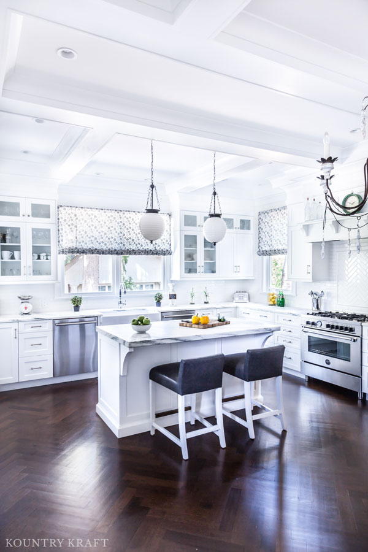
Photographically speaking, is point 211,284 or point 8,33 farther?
point 211,284

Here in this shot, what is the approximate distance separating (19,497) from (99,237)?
4.00 metres

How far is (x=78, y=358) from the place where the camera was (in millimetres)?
5262

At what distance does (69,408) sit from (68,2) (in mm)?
3763

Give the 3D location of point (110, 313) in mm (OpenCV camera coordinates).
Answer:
(-1113, 559, 5543)

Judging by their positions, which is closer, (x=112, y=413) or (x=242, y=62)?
(x=242, y=62)

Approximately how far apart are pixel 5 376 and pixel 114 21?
14.1 feet

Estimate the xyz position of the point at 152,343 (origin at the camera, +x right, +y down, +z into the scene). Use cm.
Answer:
(-28, 59, 326)

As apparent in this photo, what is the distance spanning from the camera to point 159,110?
3.32 metres

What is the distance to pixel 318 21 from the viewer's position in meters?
2.30

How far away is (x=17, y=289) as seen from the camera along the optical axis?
5.41m

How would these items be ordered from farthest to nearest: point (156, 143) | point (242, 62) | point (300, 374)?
point (300, 374) > point (156, 143) > point (242, 62)

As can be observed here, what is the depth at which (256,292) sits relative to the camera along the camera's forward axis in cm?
718

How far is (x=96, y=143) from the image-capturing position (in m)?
3.78

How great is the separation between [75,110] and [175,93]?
0.85m

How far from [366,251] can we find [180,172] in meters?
2.98

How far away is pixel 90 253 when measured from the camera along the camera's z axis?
229 inches

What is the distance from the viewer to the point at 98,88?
9.89 ft

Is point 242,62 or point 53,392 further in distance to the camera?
point 53,392

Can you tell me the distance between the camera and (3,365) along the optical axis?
15.7 feet

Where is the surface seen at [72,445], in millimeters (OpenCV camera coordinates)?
(-998, 1512, 3283)

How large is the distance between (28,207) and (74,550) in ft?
14.2

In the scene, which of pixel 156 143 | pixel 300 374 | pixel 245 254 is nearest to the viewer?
pixel 156 143
